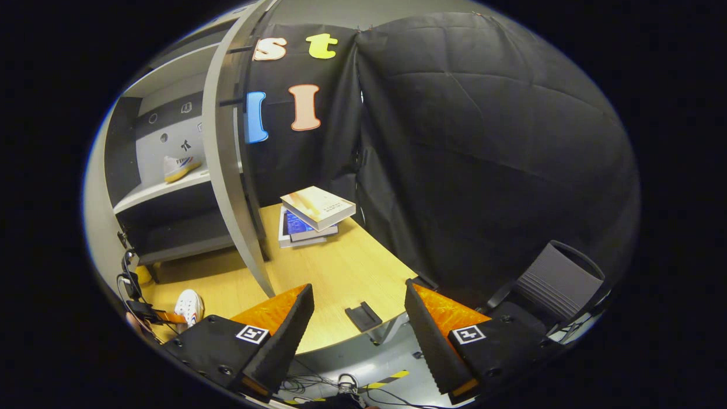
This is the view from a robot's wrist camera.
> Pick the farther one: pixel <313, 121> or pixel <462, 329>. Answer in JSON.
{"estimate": "pixel <313, 121>"}
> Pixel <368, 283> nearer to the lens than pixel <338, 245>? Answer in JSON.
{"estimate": true}
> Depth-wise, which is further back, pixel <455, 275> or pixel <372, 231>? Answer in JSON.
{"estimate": "pixel <372, 231>"}
